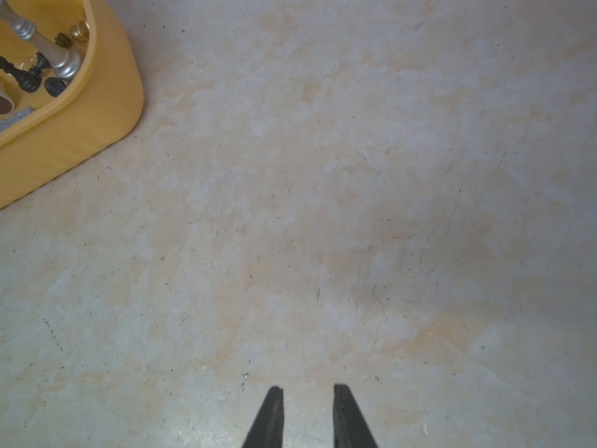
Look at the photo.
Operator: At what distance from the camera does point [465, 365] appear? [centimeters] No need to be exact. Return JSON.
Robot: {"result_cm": 17}
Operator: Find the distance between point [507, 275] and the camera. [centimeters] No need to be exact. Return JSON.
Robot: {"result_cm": 18}
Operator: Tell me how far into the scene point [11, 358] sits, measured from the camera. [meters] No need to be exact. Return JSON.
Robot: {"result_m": 0.25}
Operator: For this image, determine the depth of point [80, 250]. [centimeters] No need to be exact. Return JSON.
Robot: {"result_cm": 26}
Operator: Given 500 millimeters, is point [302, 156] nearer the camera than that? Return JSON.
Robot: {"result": true}
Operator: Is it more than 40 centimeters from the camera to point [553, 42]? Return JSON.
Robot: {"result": false}
